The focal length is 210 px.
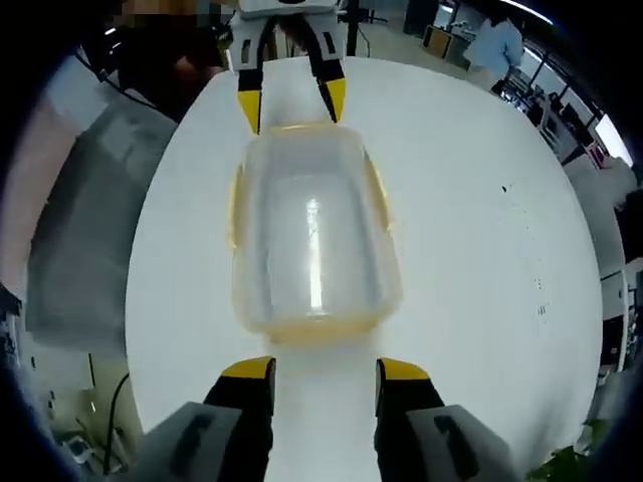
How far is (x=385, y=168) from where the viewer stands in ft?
0.807

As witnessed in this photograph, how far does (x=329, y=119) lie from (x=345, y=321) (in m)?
0.285

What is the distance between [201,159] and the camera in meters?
0.253

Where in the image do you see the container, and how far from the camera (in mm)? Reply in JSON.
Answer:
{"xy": [309, 241], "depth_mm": 214}

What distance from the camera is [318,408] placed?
0.165 meters

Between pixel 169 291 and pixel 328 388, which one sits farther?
pixel 169 291

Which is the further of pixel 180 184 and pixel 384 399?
pixel 180 184

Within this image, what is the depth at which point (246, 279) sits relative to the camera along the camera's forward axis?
201mm

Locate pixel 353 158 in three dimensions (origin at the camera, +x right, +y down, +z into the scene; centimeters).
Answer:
(3.8, -13.0, 25.0)

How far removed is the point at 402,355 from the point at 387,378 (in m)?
0.115

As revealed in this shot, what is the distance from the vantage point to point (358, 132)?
0.877 feet

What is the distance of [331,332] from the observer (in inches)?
7.39

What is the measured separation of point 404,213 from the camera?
22.6 cm

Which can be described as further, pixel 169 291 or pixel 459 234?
pixel 459 234

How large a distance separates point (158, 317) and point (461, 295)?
1.143ft

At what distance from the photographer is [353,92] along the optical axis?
30.8cm

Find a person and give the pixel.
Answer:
(497, 40)

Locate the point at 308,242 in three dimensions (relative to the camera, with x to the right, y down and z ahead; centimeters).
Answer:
(-1.5, -1.7, 21.4)

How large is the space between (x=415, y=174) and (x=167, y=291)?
1.119ft
